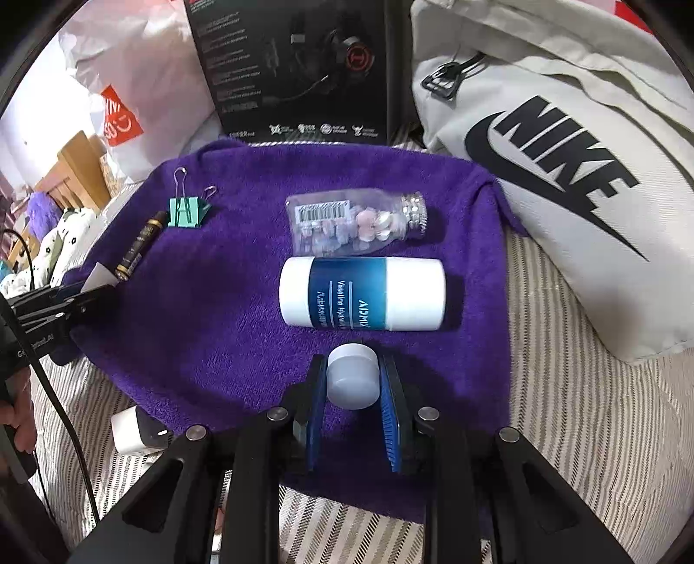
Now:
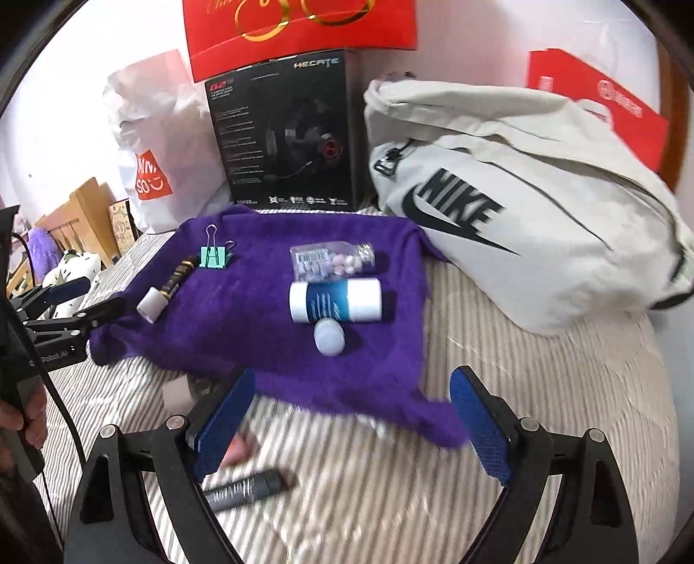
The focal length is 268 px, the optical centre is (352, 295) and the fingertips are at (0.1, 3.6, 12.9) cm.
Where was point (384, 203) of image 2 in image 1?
[433, 137]
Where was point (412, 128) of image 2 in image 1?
[485, 37]
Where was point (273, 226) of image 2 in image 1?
[268, 163]
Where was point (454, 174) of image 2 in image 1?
[559, 108]
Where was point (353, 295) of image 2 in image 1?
[395, 286]
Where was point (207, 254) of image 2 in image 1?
[176, 208]
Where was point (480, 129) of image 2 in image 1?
[586, 59]
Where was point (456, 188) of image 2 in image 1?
[563, 131]
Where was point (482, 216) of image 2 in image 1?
[607, 186]
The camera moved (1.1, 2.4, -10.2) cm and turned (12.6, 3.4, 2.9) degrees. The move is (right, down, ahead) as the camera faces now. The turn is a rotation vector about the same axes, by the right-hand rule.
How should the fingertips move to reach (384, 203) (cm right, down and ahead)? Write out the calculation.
Same point in image 1: (433, 137)
Lens distortion: too large to triangulate
Depth by eye ≈ 33.1 cm
Right of the camera ≈ 4.1 cm
Down from the camera ≈ -12.0 cm
Offset = (right, down, depth) - fingertips = (4.1, -12.0, 33.1) - (0.1, 3.6, 12.9) = (4.0, -15.6, 20.2) cm
Between the fingers? no
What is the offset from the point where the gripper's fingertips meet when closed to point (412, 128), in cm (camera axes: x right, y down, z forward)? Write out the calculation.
Same point in image 1: (485, 37)
Lens distortion: too large to triangulate
Depth by eye ≈ 24.8 cm
Right of the camera ≈ 6.6 cm
Down from the camera ≈ -18.4 cm
Offset = (right, down, depth) - fingertips = (6.6, -18.4, 24.8) - (0.1, 3.6, 12.9) = (6.5, -22.0, 11.9) cm
Between the fingers? no
